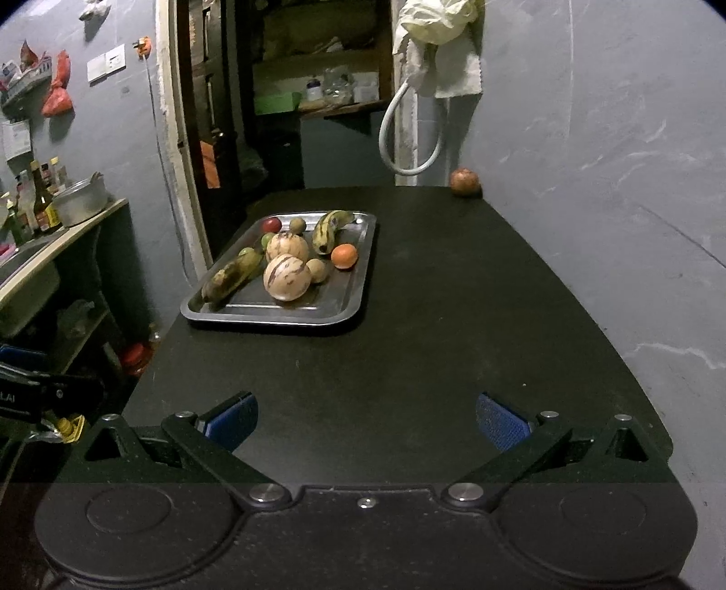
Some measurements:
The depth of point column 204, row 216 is 43.2 inches.
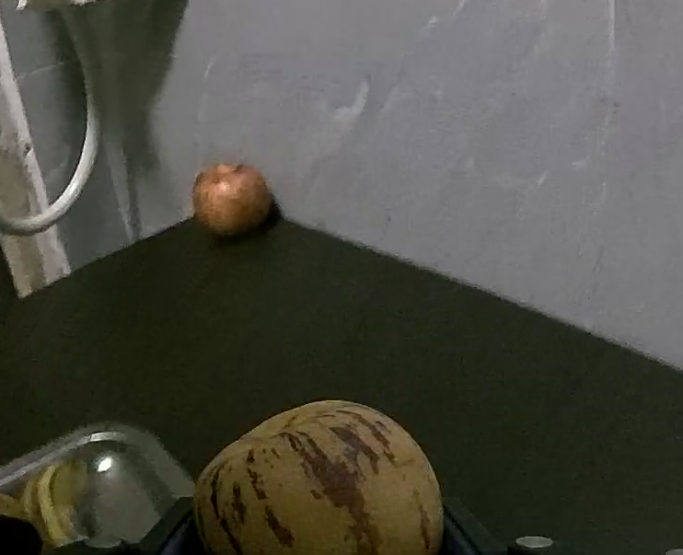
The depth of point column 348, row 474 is 4.3 inches.
